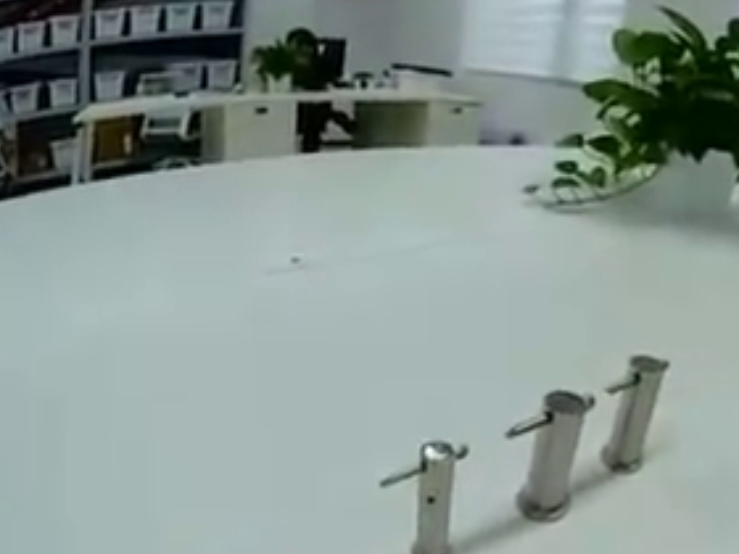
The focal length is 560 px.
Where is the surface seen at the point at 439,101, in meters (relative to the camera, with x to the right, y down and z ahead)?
(0.398, -1.090, 3.325)

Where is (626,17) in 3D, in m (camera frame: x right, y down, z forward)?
(1.394, -1.557, 2.740)

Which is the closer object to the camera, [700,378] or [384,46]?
[700,378]

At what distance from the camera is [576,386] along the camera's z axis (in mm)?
360

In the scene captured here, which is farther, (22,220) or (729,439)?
(22,220)

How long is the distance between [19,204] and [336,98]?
8.787 ft

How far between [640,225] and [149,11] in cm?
507.2

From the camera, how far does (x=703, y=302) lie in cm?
50.1

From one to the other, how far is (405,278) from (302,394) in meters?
0.21

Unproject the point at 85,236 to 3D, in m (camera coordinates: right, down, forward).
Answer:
(-0.378, -0.061, 0.671)

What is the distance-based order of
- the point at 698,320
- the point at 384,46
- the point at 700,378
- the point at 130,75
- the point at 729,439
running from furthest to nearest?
the point at 384,46
the point at 130,75
the point at 698,320
the point at 700,378
the point at 729,439

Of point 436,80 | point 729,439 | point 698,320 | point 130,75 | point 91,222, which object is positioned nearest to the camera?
point 729,439

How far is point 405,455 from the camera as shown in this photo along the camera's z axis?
0.976 ft

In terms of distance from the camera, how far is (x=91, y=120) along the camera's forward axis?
8.867 feet

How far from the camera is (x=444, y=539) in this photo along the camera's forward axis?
8.68 inches

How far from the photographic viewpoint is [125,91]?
15.288 feet

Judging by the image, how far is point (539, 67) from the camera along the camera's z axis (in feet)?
11.31

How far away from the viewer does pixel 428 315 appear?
46.2 cm

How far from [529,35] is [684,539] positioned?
386.7 centimetres

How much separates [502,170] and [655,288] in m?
0.59

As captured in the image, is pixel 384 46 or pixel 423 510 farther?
pixel 384 46

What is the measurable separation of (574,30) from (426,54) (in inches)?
69.16

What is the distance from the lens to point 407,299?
49.2cm
